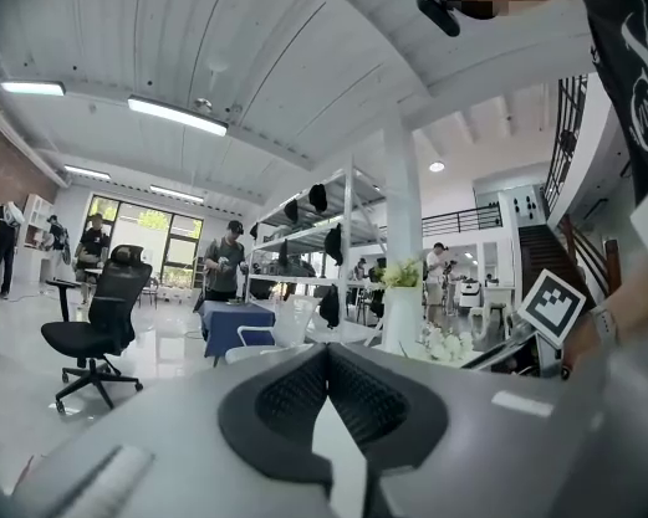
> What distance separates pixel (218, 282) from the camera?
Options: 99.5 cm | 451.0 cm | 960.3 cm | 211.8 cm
211.8 cm
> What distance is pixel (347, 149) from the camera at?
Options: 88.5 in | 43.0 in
88.5 in
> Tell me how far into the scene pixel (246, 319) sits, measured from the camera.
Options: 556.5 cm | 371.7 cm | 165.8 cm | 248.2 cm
165.8 cm
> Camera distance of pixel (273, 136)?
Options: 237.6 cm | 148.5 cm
237.6 cm
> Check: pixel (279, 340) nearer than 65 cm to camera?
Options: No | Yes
No
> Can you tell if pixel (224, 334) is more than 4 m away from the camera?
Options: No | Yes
No
